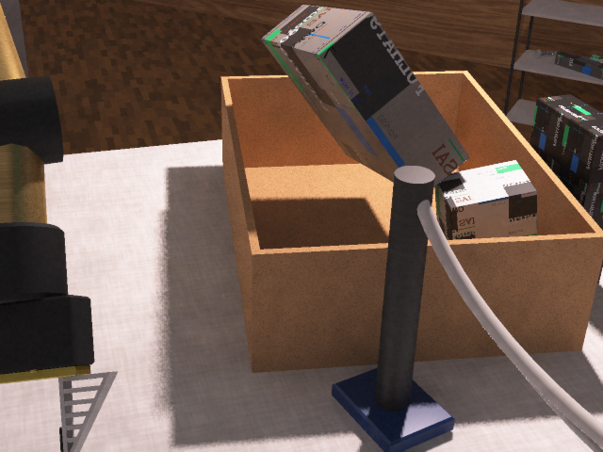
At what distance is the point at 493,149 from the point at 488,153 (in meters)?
0.016

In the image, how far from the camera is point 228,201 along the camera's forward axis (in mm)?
1024

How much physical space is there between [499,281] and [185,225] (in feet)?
1.241

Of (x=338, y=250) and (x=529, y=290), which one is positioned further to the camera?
(x=529, y=290)

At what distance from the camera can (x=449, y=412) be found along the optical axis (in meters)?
0.739

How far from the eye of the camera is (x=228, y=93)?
101.4 cm

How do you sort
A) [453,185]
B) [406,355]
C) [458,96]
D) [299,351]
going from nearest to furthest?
[406,355]
[299,351]
[453,185]
[458,96]

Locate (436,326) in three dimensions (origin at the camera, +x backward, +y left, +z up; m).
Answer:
(-0.780, -0.117, -0.087)

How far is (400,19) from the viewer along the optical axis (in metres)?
3.643

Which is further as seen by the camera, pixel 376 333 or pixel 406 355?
pixel 376 333

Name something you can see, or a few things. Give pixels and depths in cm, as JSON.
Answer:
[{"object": "box", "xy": [364, 90], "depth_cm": 78.1}]

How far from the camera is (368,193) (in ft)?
3.495

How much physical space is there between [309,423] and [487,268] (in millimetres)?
196

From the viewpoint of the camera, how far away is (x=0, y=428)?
2.327 ft

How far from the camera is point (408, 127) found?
2.628 ft

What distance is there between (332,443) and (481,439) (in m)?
0.119

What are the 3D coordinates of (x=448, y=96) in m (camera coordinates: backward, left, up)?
(-1.106, -0.180, 0.159)

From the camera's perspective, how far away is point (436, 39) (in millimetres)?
3611
